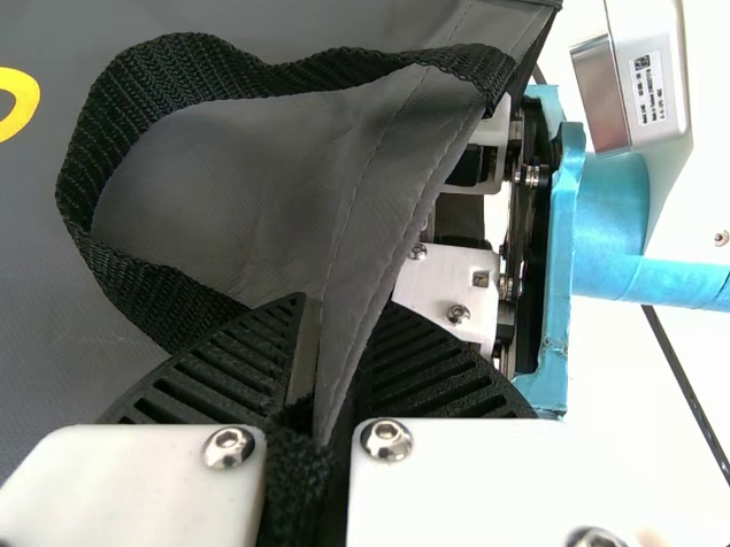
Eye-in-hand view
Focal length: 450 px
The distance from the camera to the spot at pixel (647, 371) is 407 mm.
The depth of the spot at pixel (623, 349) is 407 mm.
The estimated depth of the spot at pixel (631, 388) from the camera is 397 mm.
